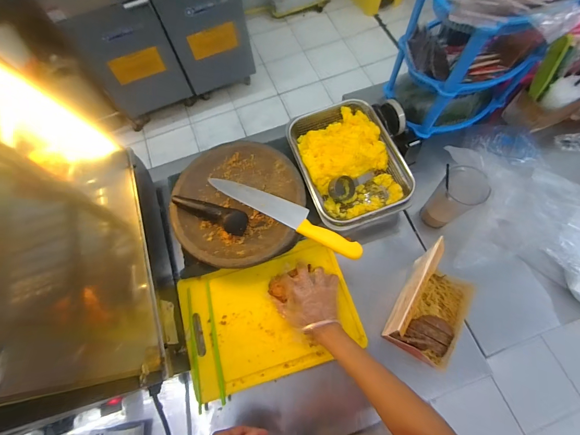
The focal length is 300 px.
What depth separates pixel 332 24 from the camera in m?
2.339

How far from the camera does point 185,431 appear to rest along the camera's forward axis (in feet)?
1.821

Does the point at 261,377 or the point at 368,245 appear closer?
the point at 261,377

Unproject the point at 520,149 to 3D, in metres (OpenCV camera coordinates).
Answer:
(0.557, -0.164, 0.713)

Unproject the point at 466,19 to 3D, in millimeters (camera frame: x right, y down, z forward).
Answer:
(283, -319, 476)

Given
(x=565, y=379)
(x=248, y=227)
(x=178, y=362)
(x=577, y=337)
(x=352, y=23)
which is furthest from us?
(x=352, y=23)

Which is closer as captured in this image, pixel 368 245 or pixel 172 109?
pixel 368 245

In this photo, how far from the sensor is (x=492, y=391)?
1236 millimetres

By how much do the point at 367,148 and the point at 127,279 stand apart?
1.863 feet

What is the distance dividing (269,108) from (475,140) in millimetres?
1457

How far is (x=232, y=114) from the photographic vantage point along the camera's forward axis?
1947 mm

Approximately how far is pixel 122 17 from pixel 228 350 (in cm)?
146.7

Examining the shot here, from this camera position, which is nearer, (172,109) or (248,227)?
(248,227)

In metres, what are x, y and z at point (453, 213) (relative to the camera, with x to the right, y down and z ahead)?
(0.332, -0.009, 0.599)

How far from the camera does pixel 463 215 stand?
60.0 cm

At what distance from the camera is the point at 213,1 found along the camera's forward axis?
4.623 ft

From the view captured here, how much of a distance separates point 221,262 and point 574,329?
163.4 cm

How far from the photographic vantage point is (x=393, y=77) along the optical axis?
746 mm

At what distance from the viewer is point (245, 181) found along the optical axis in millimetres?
697

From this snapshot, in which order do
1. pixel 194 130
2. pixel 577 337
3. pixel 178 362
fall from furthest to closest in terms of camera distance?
pixel 194 130 → pixel 577 337 → pixel 178 362

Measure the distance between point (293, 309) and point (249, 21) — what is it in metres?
2.417

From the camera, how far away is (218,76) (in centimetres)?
176.2

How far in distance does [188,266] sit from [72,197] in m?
0.281
